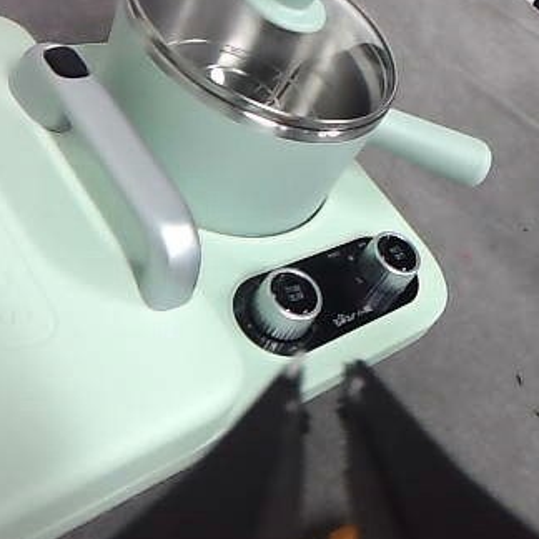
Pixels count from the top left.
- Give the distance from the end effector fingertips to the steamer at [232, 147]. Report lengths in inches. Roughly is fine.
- 10 inches
